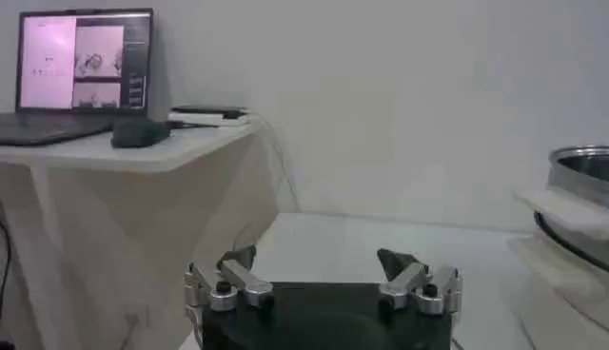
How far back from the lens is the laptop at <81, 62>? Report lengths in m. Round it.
0.74 m
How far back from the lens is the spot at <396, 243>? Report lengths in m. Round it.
0.59 m
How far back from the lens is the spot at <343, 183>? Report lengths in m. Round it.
0.69 m
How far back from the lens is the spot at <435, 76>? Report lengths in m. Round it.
0.60 m
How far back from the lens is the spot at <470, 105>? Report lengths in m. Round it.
0.60 m
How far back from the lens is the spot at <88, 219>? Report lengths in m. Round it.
0.89 m
